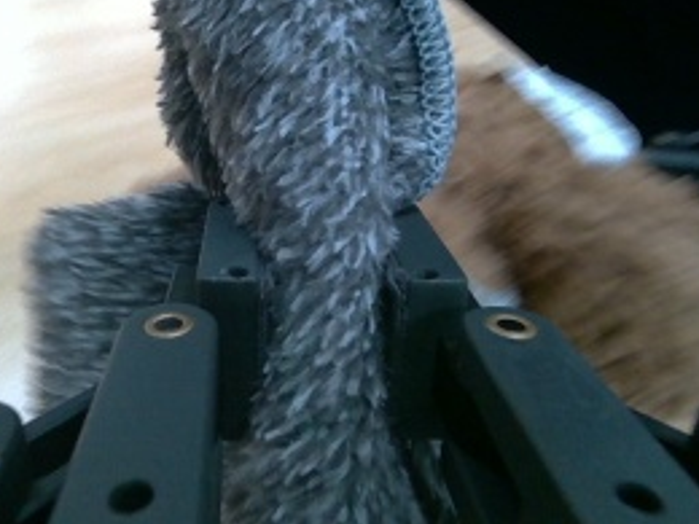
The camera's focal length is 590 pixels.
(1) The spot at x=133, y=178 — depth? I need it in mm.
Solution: about 279 millimeters
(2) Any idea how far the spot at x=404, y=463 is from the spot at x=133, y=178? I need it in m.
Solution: about 0.234 meters
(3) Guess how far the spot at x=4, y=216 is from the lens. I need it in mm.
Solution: about 236 millimeters
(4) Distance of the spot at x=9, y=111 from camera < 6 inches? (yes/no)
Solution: no
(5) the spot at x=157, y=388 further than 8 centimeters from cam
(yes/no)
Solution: no
